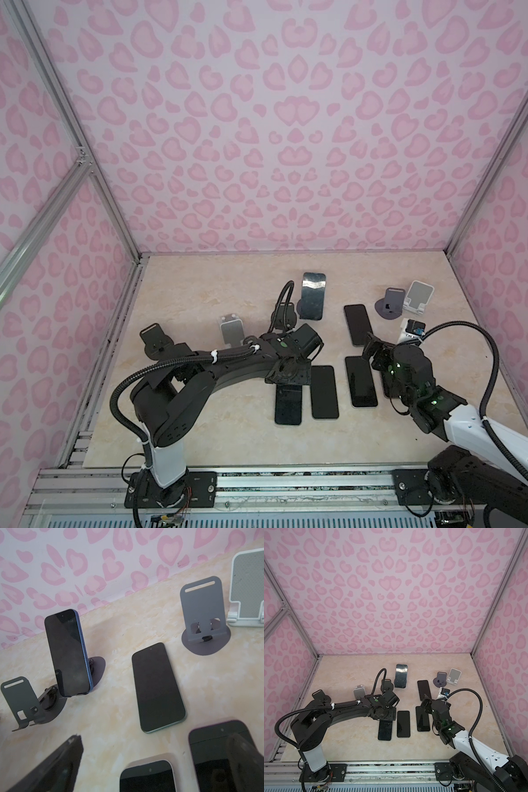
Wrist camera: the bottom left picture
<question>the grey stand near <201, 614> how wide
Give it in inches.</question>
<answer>2.3 in</answer>
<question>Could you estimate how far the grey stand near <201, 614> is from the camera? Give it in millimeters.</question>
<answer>229 mm</answer>
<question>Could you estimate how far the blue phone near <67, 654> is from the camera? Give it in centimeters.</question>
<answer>28.2 cm</answer>
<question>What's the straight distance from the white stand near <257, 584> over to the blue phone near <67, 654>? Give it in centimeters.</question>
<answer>33.6 cm</answer>
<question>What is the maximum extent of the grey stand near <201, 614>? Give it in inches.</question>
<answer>4.5 in</answer>
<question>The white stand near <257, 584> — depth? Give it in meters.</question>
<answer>0.232 m</answer>
